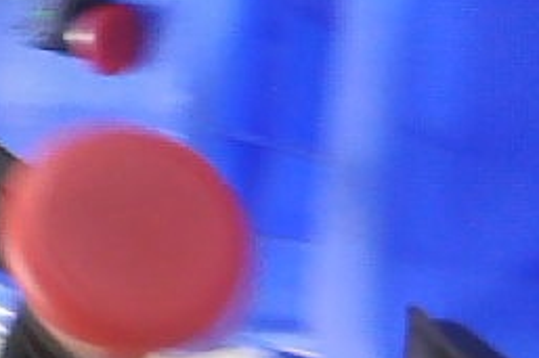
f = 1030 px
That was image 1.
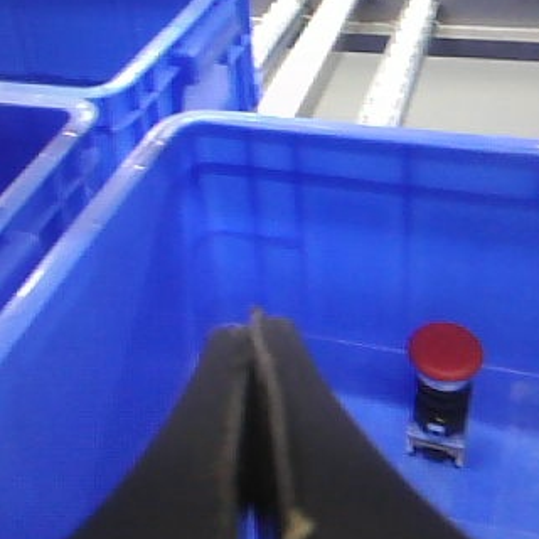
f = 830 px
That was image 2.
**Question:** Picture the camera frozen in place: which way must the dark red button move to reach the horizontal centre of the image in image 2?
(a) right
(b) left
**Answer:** (b) left

